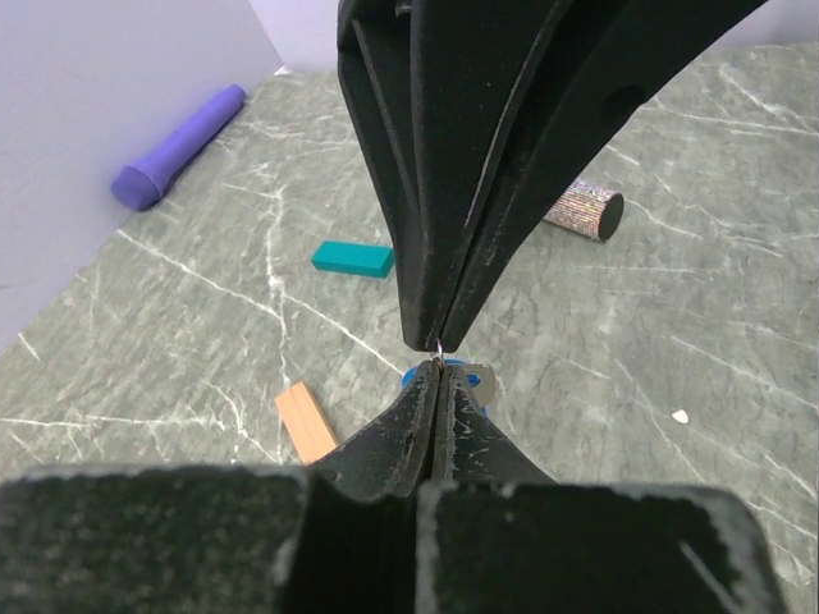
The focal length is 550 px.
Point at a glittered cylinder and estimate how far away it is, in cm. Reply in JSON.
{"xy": [586, 211], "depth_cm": 42.1}
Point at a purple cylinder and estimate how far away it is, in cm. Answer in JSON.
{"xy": [142, 182], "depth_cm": 63.1}
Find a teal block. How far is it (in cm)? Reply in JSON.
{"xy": [353, 259], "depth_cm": 48.1}
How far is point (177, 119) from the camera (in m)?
0.697
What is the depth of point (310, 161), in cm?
62.3
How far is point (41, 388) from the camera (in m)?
0.498
